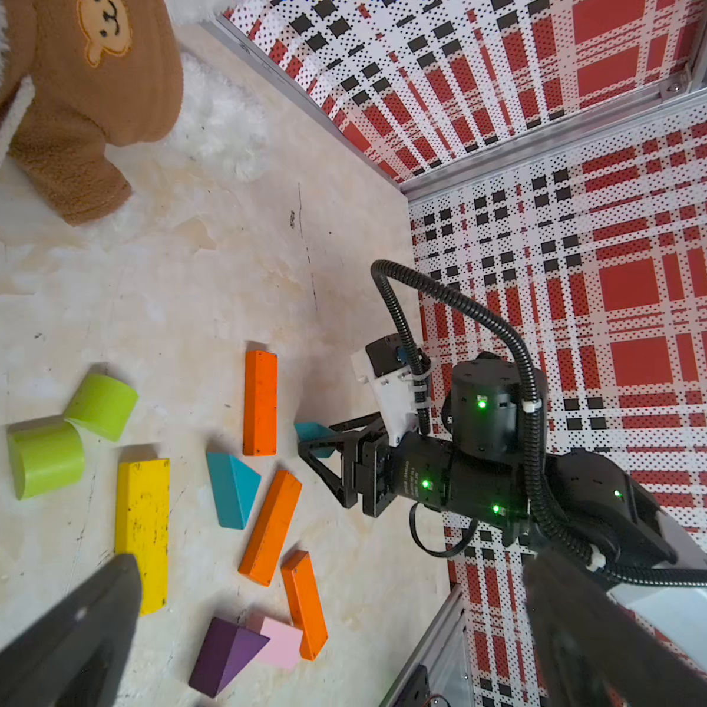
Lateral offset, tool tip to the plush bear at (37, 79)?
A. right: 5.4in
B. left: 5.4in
B
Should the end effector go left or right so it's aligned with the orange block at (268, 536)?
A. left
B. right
A
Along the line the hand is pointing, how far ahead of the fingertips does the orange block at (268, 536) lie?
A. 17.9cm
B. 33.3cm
A
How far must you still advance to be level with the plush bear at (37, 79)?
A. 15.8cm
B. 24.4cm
A
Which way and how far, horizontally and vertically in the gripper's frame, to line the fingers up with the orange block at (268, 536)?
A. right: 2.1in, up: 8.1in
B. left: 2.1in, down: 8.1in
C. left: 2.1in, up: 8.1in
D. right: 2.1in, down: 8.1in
B
